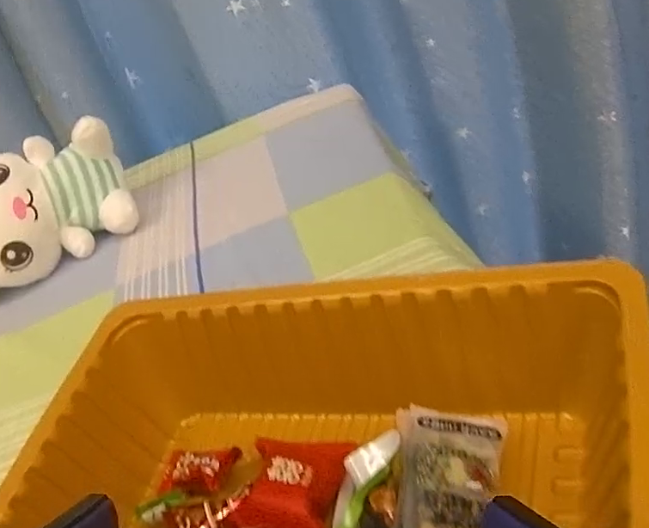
I need to know which of pixel (x=123, y=442) and pixel (x=200, y=515) is farther from the camera.
pixel (x=123, y=442)
Estimate the distance from the camera to pixel (x=235, y=2). (in mm) Digits only.
663
Tell me how far into the scene pixel (x=232, y=221) sits, measured from the camera. (in mm) Digits only.
511
